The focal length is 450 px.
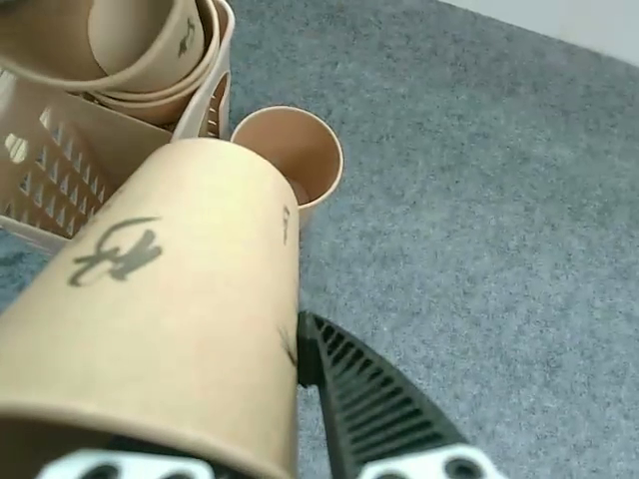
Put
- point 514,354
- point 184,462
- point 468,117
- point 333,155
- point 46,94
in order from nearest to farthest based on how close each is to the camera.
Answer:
point 184,462, point 46,94, point 333,155, point 514,354, point 468,117

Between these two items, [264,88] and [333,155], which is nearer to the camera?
[333,155]

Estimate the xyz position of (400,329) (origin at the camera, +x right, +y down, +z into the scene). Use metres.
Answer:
(0.056, 0.071, 0.358)

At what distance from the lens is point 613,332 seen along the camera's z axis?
39.3 centimetres

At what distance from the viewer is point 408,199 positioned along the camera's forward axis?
0.399 metres

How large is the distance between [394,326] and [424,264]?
6.0cm

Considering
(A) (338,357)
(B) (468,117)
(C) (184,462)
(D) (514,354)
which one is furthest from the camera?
(B) (468,117)

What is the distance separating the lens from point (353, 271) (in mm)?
366

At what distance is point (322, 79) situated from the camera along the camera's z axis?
16.75 inches

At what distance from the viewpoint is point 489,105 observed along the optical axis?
455mm

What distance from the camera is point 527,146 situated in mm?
446

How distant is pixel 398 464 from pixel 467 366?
306 mm

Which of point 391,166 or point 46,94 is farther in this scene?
point 391,166

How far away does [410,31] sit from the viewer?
0.467 m

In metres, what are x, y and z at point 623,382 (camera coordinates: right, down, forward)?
(0.246, 0.120, 0.379)

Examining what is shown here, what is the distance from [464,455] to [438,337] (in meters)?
0.295

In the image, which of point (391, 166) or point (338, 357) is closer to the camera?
point (338, 357)

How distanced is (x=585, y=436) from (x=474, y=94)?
324 mm

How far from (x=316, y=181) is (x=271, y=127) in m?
0.058

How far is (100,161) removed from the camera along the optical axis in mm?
276

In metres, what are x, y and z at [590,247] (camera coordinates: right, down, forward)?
(0.241, 0.007, 0.419)

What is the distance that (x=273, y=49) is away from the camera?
1.397 ft

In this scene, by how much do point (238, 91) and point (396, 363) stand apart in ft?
0.888
